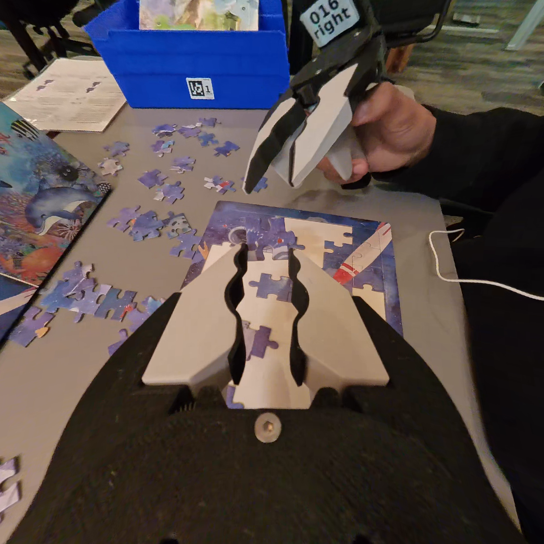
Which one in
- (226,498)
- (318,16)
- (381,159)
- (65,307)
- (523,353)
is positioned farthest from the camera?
(381,159)

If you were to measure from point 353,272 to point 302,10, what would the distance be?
23.2 cm

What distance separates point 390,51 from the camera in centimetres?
202.8

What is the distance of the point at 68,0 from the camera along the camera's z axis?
1.639 metres

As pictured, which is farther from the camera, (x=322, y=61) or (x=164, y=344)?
(x=322, y=61)

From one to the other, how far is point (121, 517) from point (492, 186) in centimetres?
38.3

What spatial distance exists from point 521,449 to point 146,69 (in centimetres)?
60.9

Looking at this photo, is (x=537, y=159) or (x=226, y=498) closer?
(x=226, y=498)

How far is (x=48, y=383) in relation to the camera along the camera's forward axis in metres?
0.188

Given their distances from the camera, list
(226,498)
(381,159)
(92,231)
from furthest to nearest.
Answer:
(92,231) → (381,159) → (226,498)

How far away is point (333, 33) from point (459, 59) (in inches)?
133.81

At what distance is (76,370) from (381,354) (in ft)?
0.792

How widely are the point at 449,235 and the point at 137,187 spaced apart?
16.01 inches

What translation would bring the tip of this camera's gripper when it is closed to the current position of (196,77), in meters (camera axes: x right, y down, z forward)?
(-0.123, -0.302, 0.219)

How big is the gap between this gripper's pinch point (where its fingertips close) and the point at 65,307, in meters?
0.215

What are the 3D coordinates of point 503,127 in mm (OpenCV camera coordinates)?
(241, -151, 238)

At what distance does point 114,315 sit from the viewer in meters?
0.218

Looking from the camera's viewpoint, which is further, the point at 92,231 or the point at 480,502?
the point at 92,231

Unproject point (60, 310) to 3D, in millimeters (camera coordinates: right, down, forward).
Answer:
(-204, 37, 220)

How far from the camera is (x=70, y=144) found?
1.177 feet

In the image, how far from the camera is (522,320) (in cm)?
17.4

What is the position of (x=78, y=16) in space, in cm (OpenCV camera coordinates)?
(-131.1, -173.6, 154.9)

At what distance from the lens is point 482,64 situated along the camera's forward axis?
2245mm

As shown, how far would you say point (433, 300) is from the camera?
0.229 metres

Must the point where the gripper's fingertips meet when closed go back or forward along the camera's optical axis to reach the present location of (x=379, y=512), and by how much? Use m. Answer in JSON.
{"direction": "back", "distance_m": 0.113}

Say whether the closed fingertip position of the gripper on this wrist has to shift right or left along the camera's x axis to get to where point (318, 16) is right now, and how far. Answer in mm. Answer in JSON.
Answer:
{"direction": "right", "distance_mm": 38}

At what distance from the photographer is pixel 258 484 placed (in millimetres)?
42
